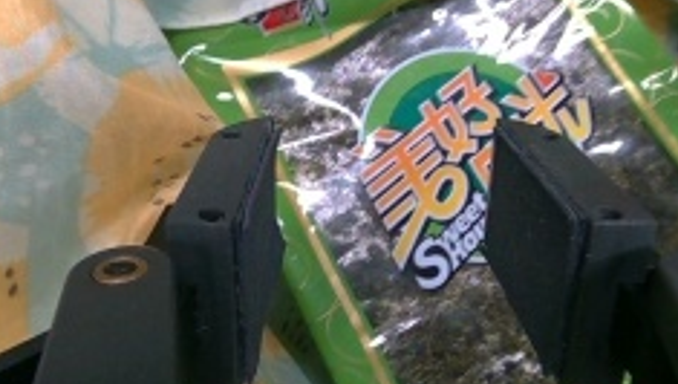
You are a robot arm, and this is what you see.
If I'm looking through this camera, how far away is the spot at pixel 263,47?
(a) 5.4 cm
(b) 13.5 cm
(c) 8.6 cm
b
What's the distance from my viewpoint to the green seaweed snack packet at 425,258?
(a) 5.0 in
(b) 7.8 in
a
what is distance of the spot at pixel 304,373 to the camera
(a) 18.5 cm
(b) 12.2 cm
b
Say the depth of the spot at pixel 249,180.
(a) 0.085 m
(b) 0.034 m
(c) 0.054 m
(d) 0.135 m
a
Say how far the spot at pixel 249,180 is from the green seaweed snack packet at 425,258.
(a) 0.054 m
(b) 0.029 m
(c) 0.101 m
a
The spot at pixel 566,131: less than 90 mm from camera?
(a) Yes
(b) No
b
